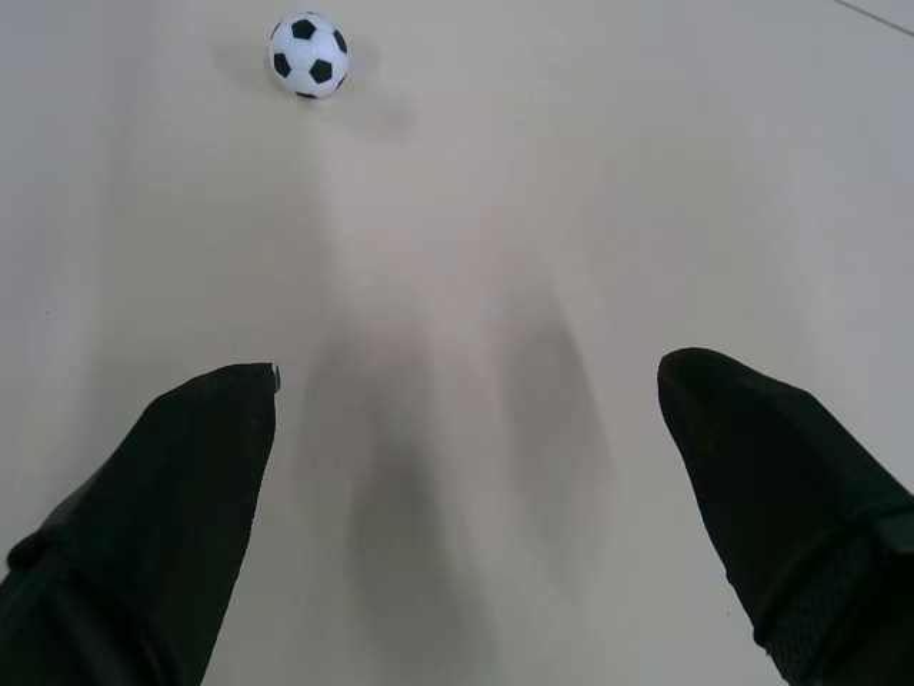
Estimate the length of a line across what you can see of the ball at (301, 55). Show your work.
Actual span ≈ 2.2 cm
Opposite edges: (267, 55), (349, 55)
Span in the image = 349 − 267 = 82 px
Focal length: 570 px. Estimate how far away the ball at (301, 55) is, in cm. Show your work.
Distance from the camera = focal length × actual span ÷ span in the image = 570 × 2.2 ÷ 82 = 15.3 cm
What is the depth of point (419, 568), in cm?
11.4
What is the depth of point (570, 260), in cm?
15.7
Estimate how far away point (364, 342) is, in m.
0.135
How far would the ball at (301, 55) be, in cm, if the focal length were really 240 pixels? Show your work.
Distance from the camera = focal length × actual span ÷ span in the image = 240 × 2.2 ÷ 82 = 6.4 cm
